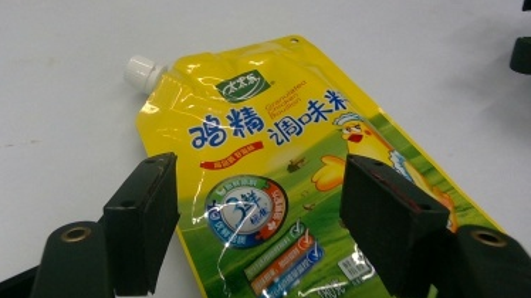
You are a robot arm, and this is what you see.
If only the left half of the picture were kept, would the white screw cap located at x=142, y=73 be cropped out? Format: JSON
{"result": "no"}

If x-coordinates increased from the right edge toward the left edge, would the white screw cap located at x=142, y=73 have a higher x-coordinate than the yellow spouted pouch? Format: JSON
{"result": "yes"}

